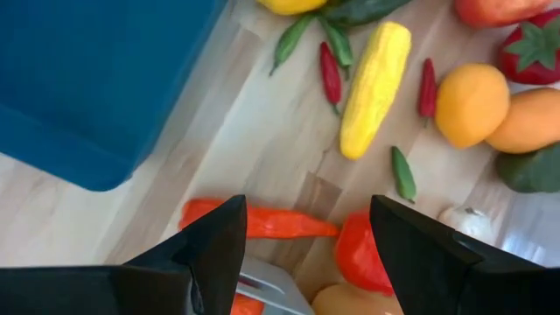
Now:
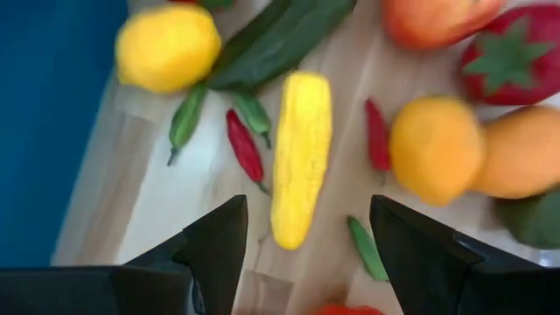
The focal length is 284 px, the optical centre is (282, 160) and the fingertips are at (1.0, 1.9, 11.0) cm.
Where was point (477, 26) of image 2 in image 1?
[527, 16]
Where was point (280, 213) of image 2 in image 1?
[353, 127]
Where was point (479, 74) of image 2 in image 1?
[515, 55]
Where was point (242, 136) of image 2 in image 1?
[332, 64]
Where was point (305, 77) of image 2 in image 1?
[398, 25]
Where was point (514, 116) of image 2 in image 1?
[533, 91]
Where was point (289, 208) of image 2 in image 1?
[361, 125]
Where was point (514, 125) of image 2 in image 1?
[532, 97]
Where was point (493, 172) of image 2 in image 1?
[507, 131]
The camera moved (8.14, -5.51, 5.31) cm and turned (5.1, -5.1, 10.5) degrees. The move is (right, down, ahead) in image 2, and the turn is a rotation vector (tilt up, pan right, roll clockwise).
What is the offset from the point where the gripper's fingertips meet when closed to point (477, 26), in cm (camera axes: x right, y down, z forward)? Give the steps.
In image 1: (527, 16)
Lens distortion: small
Without the rotation = (527, 16) rotated by (-5.1, 5.1, -10.5) degrees = (531, -9)
Shift in x = 531 - 477 = 54 px
Pixels from centre = 531 - 282 = 249 px
Depth = (focal length × move right - pixels from centre × move ahead) / shift = (284 × 8.14 - 249 × 5.31) / 54 = (2311.76 - 1322.19) / 54 = 989.57 / 54 = 18.3 cm
Right of the camera ≈ 12.7 cm
Down from the camera ≈ -8.8 cm
Offset = (right, down, depth) - fingertips = (12.7, -8.8, 18.3) - (1.0, 1.9, 11.0) = (11.7, -10.7, 7.3) cm
Between the fingers? no
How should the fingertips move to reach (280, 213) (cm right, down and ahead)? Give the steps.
In image 1: (353, 127)
Lens distortion: small
Without the rotation = (353, 127) rotated by (-5.1, 5.1, -10.5) degrees = (375, 137)
Shift in x = 375 - 280 = 95 px
Pixels from centre = 375 - 282 = 93 px
Depth = (focal length × move right - pixels from centre × move ahead) / shift = (284 × 8.14 - 93 × 5.31) / 95 = (2311.76 - 493.83) / 95 = 1817.93 / 95 = 19.1 cm
Right of the camera = (x - centre x) × depth / focal length = (280 - 282) × 19.1 / 284 = -0.1 cm
Down from the camera = (y - centre y) × depth / focal length = (213 - 160) × 19.1 / 284 = 3.6 cm
Offset = (right, down, depth) - fingertips = (-0.1, 3.6, 19.1) - (1.0, 1.9, 11.0) = (-1.1, 1.7, 8.1) cm
Between the fingers? no
